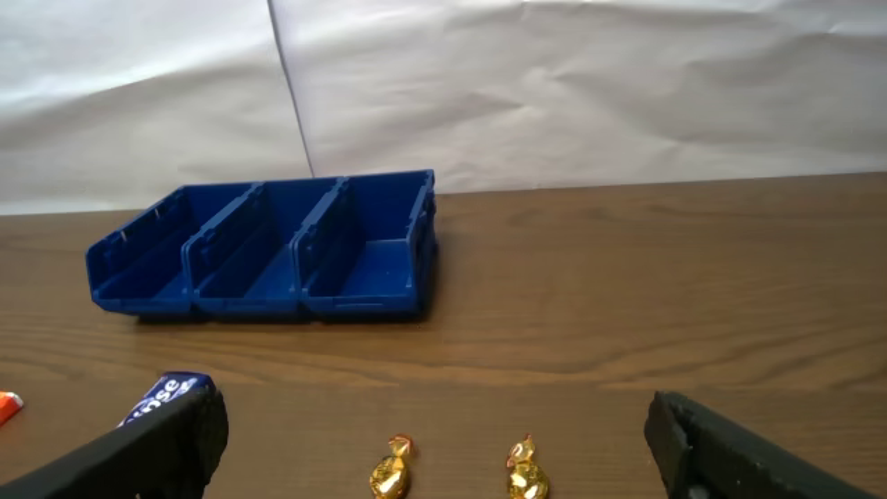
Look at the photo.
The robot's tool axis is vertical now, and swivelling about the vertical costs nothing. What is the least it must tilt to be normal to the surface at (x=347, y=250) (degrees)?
86
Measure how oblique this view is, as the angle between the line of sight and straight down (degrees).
60
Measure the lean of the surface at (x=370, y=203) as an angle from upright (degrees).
2
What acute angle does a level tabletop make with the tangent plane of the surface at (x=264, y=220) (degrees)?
88
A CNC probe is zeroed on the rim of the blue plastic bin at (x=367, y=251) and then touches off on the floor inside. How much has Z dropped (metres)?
0.078
